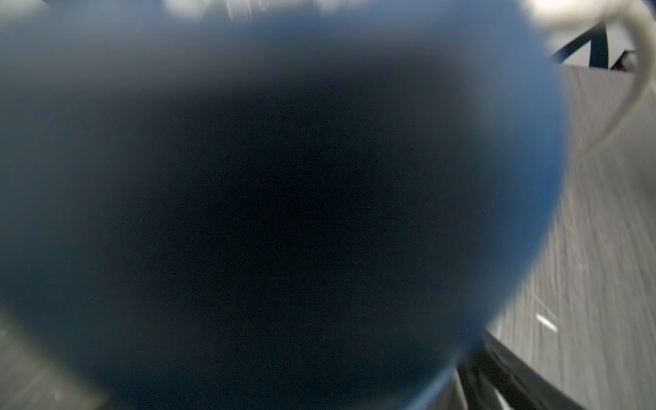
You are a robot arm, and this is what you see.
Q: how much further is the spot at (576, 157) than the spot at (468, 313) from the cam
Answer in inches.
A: 3.0 inches
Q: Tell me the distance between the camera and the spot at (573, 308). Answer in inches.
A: 4.4 inches
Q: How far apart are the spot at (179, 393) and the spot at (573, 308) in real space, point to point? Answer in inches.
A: 6.7 inches
